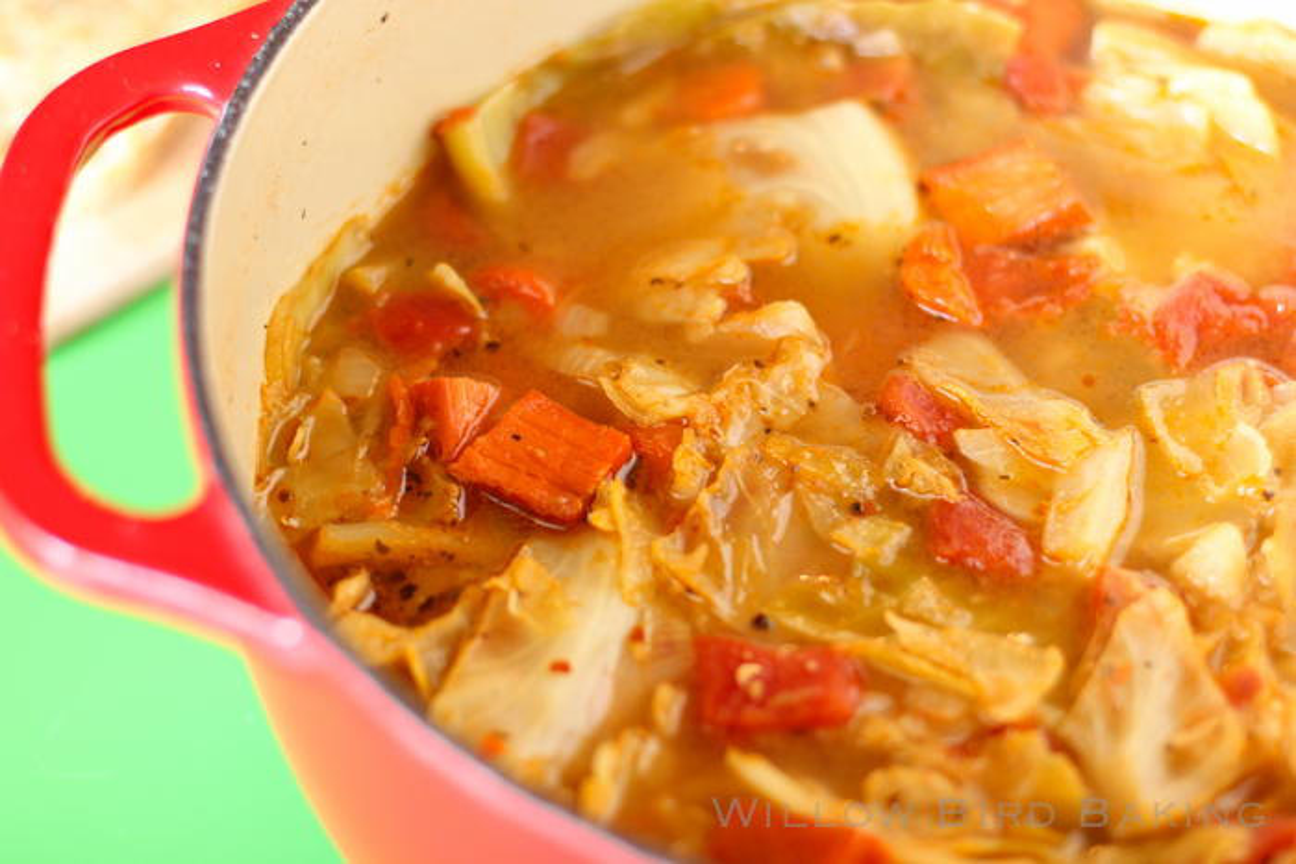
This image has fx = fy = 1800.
distance from camera to point (1228, 592) = 29.3cm
distance from camera to the chopped carrot chunk at (543, 459) = 30.7cm
distance from camera to point (513, 184) = 36.1cm
distance from camera to the shredded cabbage at (526, 654) = 27.7cm
distance from camera to point (126, 533) = 23.8cm
